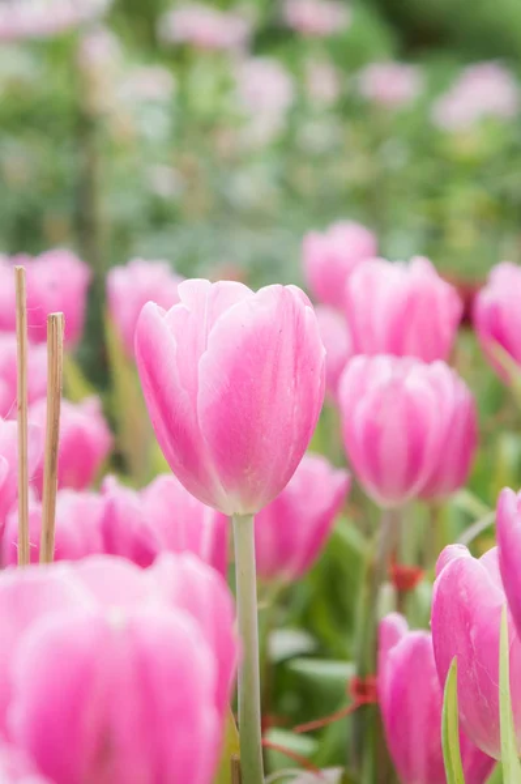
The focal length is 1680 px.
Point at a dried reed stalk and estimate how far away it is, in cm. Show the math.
Location: (52, 431)
Edge pixels: (47, 562), (55, 314)
Apparent span = √((55 − 47)² + (562 − 314)²) = 248 px
True span ≈ 6.6 cm
Depth = focal length × true span / apparent span = 1680 × 6.6 / 248 = 44.7 cm
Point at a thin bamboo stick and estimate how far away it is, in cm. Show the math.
Location: (22, 413)
Edge pixels: (20, 267), (25, 565)
Apparent span = √((25 − 20)² + (565 − 267)²) = 298 px
True span ≈ 8.0 cm
Depth = focal length × true span / apparent span = 1680 × 8.0 / 298 = 45.1 cm
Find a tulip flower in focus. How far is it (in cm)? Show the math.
Location: (233, 387)
Edge pixels: (225, 282), (240, 512)
Apparent span = √((240 − 225)² + (512 − 282)²) = 230 px
True span ≈ 6.7 cm
Depth = focal length × true span / apparent span = 1680 × 6.7 / 230 = 48.9 cm
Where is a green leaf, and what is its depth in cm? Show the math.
Location: (452, 729)
Edge pixels: (453, 783), (455, 656)
Apparent span = √((455 − 453)² + (783 − 656)²) = 127 px
True span ≈ 3.6 cm
Depth = focal length × true span / apparent span = 1680 × 3.6 / 127 = 47.6 cm
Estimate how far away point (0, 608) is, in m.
0.372
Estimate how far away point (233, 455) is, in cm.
48.3
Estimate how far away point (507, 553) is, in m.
0.451
